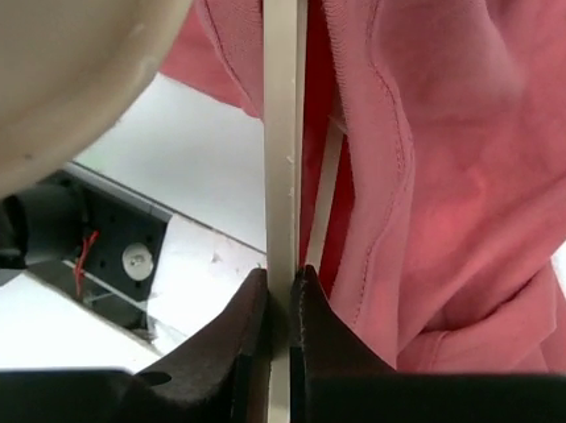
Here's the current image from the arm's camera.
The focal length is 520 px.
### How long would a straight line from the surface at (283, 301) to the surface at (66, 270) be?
40.9 centimetres

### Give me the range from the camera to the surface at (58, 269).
47.9 centimetres

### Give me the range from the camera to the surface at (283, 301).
11.6 centimetres

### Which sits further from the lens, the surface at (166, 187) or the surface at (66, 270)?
the surface at (66, 270)

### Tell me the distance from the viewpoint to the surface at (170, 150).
39.8 centimetres

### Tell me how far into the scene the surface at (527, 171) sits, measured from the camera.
26.9 centimetres

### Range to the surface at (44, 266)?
48.7 centimetres

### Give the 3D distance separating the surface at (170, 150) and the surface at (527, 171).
25.0 centimetres

